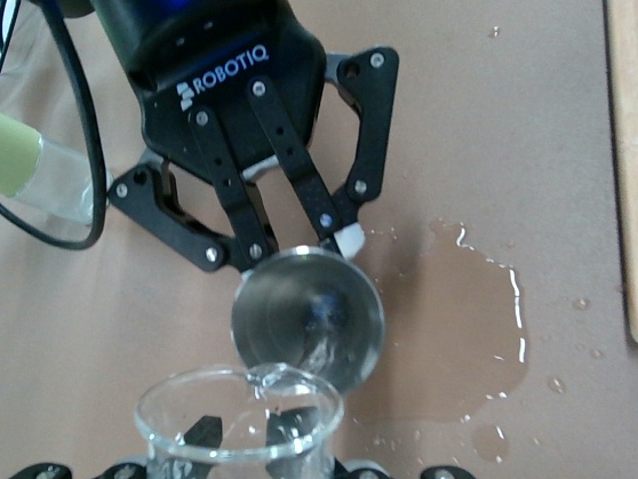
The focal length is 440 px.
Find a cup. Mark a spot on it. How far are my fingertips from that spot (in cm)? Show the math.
Where the fingertips would meet: at (252, 437), depth ≈ 16.4 cm
Cup: at (241, 462), depth ≈ 10.2 cm
Forward = object depth - fingertip depth = 10.2 - 16.4 = -6.2 cm
Right of the fingertips ≈ 0.2 cm
Down from the fingertips ≈ -1.7 cm
Straight-line distance = sqrt(forward^2 + right^2 + down^2) = sqrt((-6.2)^2 + 0.2^2 + (-1.7)^2) = 6.4 cm
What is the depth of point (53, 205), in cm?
45.1
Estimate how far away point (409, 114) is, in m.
0.299
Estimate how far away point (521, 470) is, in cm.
21.4
